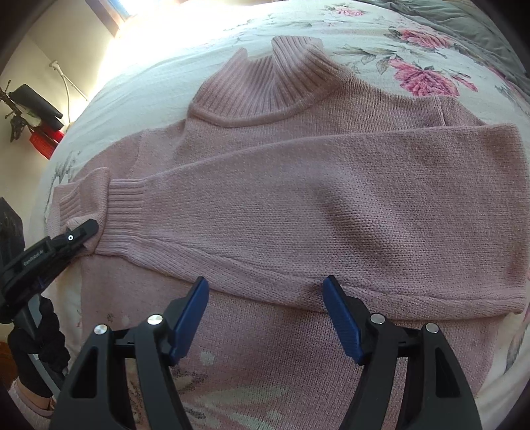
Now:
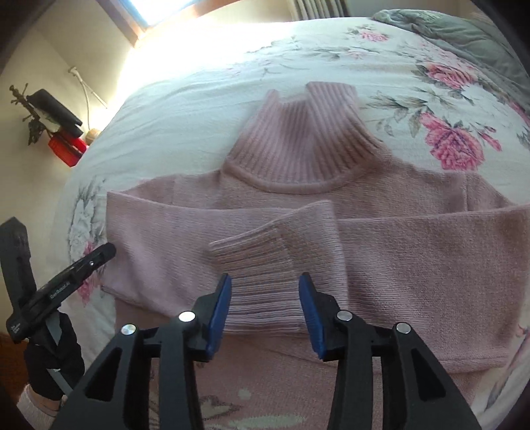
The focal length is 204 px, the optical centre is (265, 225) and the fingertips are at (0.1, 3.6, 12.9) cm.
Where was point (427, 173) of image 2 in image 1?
[397, 97]
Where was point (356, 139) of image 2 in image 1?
[316, 64]
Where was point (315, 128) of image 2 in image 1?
[278, 67]
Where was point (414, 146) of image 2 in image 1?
[382, 80]
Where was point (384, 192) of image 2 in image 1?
[351, 112]
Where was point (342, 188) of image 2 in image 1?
[305, 111]
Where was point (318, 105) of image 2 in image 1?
[281, 50]
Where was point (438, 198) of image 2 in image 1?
[412, 119]
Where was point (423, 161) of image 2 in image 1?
[392, 91]
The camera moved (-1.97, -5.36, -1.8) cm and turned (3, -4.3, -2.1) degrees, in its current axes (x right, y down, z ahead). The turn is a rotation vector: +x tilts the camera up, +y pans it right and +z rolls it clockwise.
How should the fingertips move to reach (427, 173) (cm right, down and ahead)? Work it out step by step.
Match in image 1: (397, 97)
Lens distortion: too large to triangulate
Estimated depth ≈ 13.7 cm
Right of the camera ≈ 14.8 cm
Down from the camera ≈ -4.7 cm
From the fingertips = (right, down, depth) − fingertips = (14.8, -4.7, 13.7) − (0.1, 3.6, 12.9) = (14.7, -8.3, 0.8) cm
If I closed now, would that point be between the fingertips? no
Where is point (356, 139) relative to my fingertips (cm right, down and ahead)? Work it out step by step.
Match in image 1: (316, 64)
Lens distortion: too large to triangulate
Estimated depth ≈ 15.3 cm
Right of the camera ≈ 8.0 cm
Down from the camera ≈ -7.5 cm
From the fingertips = (right, down, depth) − fingertips = (8.0, -7.5, 15.3) − (0.1, 3.6, 12.9) = (7.9, -11.1, 2.4) cm
If I closed now, would that point be between the fingertips? no
